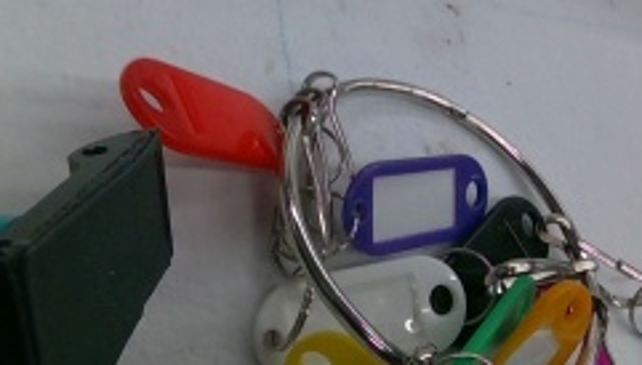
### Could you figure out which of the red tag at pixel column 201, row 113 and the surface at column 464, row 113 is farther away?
the surface at column 464, row 113

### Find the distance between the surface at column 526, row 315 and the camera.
The camera is 12.6 cm from the surface at column 526, row 315.

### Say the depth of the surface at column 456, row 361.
Roughly 11.6 cm from the viewpoint.

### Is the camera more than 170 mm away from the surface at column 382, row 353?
nope

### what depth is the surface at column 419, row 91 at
It's roughly 16.4 cm from the lens.

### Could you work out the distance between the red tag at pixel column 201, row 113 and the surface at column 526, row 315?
My estimate is 8.1 cm.

